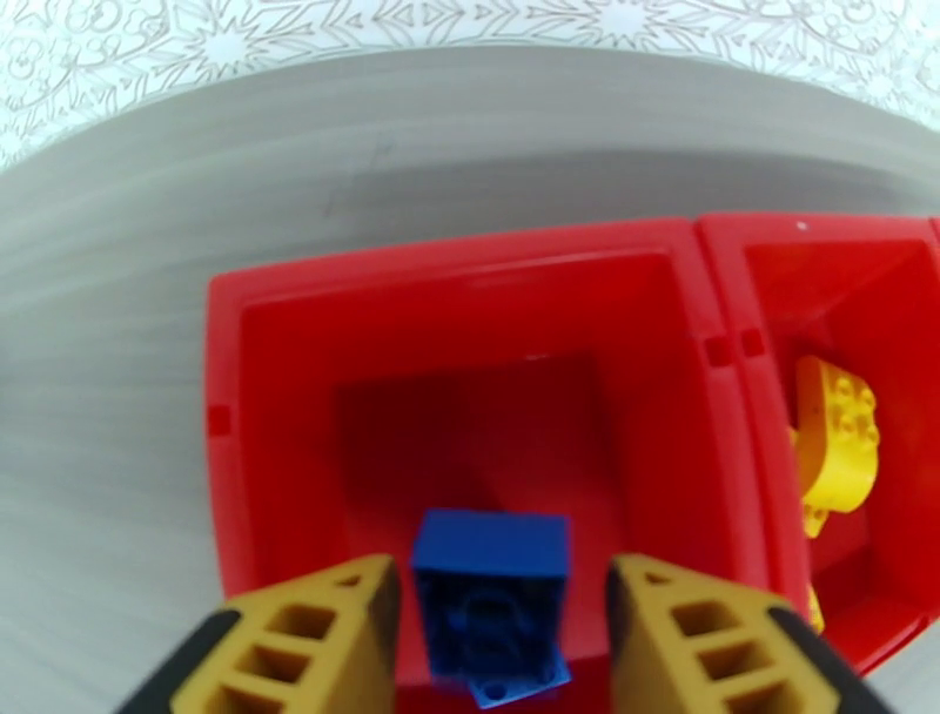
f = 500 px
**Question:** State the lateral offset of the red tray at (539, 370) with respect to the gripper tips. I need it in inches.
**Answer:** 0.6 in to the right

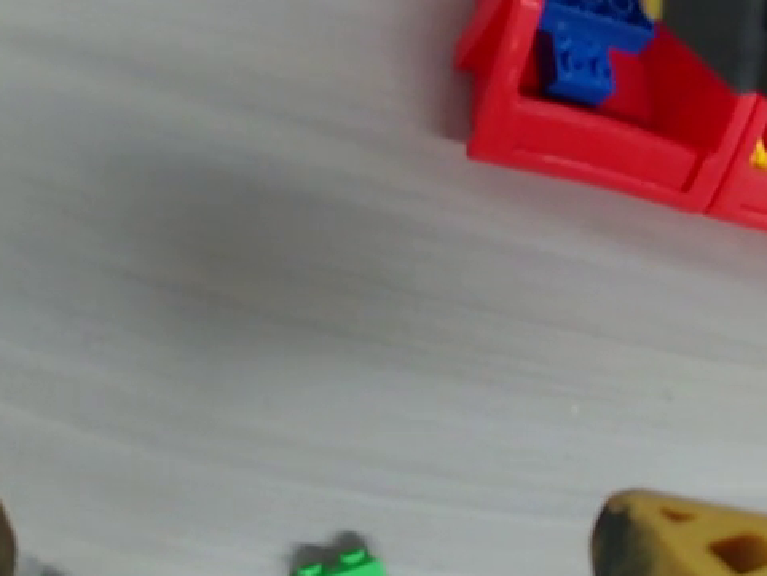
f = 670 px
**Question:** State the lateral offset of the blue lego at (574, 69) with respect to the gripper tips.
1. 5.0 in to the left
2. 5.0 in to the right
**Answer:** 2.

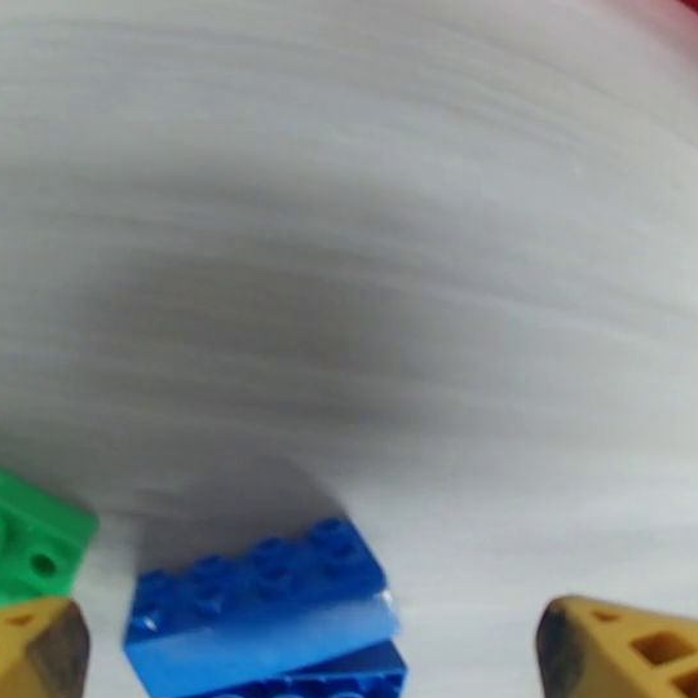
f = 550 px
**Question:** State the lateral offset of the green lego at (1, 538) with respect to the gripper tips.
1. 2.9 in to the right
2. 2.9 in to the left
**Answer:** 2.

